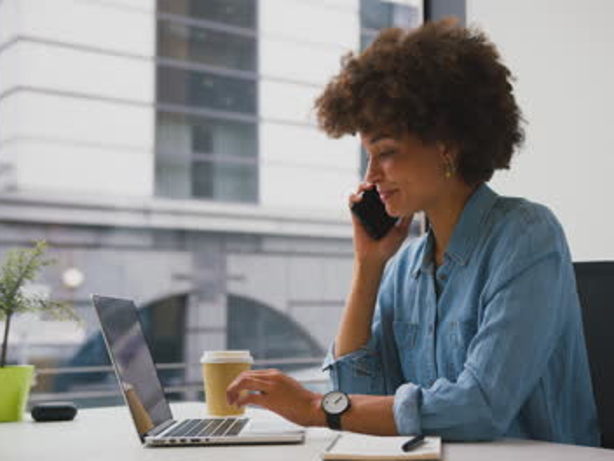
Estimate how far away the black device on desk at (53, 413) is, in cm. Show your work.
Edges: (30, 413), (77, 411)
Physical size: about 9.0 cm
Size in pixels = sqrt((77 - 30)^2 + (413 - 411)^2) = 47 px
Focal length: about 780 px
Depth = focal length * physical size / size in pixels = 780 * 9.0 / 47 = 149.4 cm
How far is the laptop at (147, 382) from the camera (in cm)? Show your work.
Edges: (93, 295), (291, 443)
Physical size: about 37.9 cm
Size in pixels = sqrt((291 - 93)^2 + (443 - 295)^2) = 247 px
Depth = focal length * physical size / size in pixels = 780 * 37.9 / 247 = 119.7 cm
